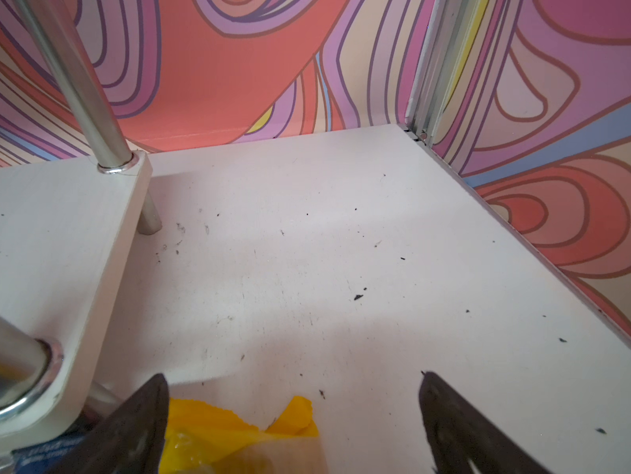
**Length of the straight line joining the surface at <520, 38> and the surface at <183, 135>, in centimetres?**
The estimated distance from the surface at <183, 135> to the surface at <520, 38> is 41.4 centimetres.

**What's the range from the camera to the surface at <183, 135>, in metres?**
In this image, the depth of the surface at <183, 135> is roughly 0.375 metres.

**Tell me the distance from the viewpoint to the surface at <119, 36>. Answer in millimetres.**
The camera is separated from the surface at <119, 36> by 290 millimetres.

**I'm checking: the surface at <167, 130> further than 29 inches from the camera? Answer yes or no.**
no

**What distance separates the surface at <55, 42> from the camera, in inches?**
The camera is separated from the surface at <55, 42> by 5.6 inches.

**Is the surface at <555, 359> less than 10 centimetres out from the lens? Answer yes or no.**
no

